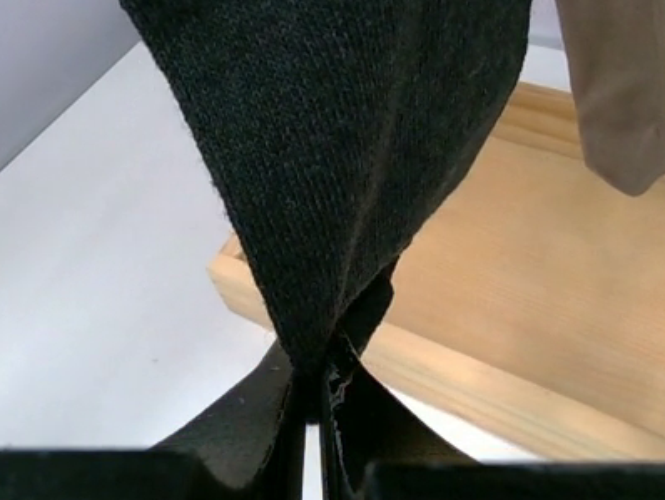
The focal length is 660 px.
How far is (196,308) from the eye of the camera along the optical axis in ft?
1.526

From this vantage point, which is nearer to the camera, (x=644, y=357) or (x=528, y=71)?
(x=644, y=357)

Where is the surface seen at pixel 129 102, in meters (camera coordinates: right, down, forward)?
(-0.197, -0.143, 0.630)

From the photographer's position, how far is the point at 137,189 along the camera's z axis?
0.552 m

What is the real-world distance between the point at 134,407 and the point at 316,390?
0.353 metres

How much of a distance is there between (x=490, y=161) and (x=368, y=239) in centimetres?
40.1

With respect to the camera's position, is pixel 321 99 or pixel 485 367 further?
pixel 485 367

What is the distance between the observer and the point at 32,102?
68.6 cm

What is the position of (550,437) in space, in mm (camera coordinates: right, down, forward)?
(112, 96, 337)

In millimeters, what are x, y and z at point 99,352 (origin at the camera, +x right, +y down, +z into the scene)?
(-163, 71, 456)

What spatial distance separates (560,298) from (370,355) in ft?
0.428

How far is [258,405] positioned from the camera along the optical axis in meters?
0.096

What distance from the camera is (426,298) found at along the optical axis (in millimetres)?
433

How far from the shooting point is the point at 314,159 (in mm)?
94

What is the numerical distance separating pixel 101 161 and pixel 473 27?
52.2 centimetres

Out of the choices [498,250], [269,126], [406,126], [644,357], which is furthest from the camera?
[498,250]

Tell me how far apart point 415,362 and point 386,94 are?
27.5 cm

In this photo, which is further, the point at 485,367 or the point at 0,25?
the point at 0,25

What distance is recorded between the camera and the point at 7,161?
62.4 cm

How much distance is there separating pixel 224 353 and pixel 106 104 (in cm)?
32.6

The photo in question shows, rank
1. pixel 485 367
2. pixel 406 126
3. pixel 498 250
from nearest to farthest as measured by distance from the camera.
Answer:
pixel 406 126
pixel 485 367
pixel 498 250

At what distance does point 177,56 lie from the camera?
0.261ft

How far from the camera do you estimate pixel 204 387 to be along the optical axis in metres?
0.425
